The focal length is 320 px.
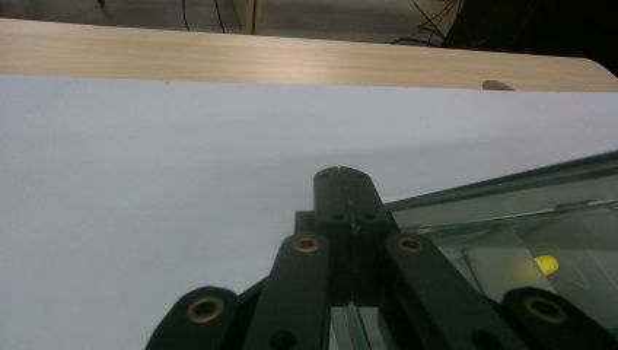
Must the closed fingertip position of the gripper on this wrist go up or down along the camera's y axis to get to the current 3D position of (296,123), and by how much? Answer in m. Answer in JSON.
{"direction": "up", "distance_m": 0.045}

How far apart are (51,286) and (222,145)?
0.112 m

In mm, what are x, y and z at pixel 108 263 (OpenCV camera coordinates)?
(-97, 42, 151)

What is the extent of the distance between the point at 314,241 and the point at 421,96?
24.8cm

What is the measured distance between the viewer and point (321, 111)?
0.245 m

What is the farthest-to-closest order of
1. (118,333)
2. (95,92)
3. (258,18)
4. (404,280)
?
1. (258,18)
2. (95,92)
3. (118,333)
4. (404,280)

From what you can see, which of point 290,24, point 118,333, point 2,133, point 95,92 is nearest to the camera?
point 118,333

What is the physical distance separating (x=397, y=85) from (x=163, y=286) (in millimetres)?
282

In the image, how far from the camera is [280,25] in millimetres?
1541

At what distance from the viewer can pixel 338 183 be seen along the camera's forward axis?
0.113 meters

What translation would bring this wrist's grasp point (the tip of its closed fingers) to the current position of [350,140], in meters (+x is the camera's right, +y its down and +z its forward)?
(0.021, -0.033, 0.121)

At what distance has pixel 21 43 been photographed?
9.79 inches

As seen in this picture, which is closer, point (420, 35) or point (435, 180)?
point (435, 180)

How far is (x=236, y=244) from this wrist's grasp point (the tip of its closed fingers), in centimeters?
8.0

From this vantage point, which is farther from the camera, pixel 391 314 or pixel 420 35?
pixel 420 35

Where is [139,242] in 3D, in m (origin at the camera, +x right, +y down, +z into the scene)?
(-0.086, 0.034, 0.160)

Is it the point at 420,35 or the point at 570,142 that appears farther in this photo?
the point at 420,35

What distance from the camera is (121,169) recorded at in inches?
7.10

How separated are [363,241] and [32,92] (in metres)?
0.231

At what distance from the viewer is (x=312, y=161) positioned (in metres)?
0.215

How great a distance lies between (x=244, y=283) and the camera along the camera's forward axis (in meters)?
0.159

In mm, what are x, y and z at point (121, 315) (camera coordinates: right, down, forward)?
(-84, 63, 140)

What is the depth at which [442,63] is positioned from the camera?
376mm

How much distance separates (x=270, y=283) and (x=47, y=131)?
0.642 ft

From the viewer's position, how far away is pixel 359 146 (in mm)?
232

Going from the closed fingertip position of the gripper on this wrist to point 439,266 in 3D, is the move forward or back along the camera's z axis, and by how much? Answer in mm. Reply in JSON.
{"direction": "back", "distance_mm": 50}

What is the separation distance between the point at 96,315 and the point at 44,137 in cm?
11.1
